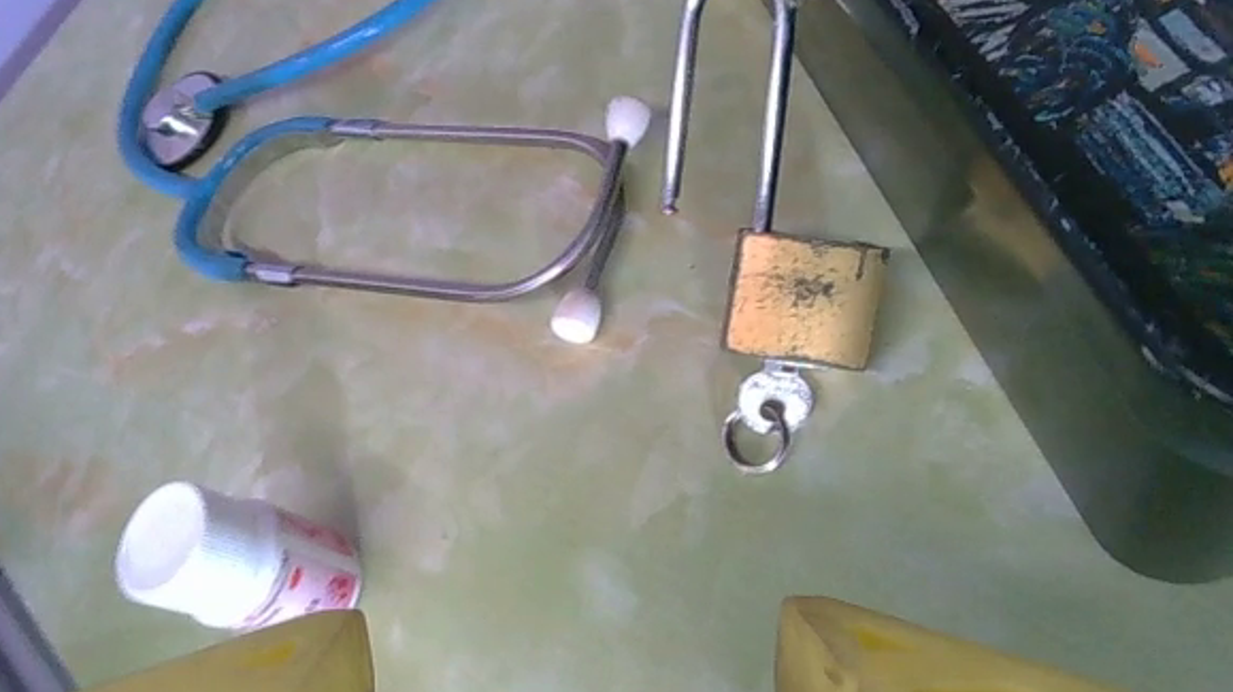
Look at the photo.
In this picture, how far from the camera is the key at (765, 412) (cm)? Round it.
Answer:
18 centimeters
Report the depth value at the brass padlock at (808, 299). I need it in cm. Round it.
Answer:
17 centimeters
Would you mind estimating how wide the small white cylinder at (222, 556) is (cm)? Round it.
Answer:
3 centimeters
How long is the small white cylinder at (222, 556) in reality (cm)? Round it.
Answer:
6 centimeters
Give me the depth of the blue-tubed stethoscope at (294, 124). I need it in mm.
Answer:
298 millimeters
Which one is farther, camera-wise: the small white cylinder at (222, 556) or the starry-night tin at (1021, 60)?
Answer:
the small white cylinder
